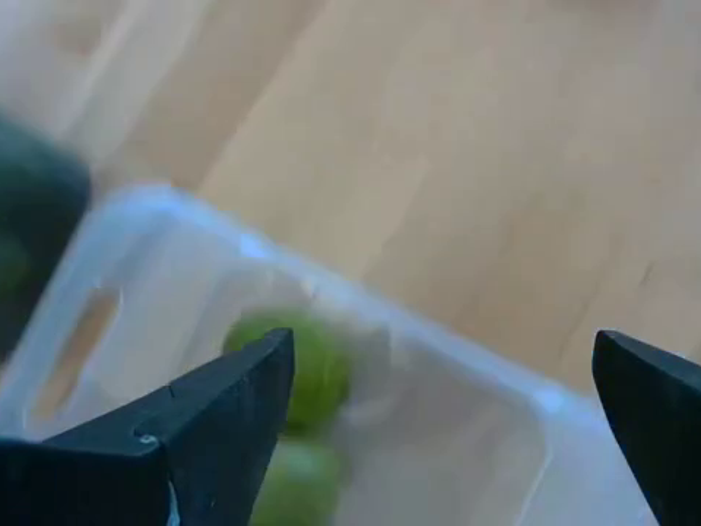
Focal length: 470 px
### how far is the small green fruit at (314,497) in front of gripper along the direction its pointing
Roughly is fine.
~6 centimeters.

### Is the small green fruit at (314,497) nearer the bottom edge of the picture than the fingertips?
Yes.

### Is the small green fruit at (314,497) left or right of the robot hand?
Left.

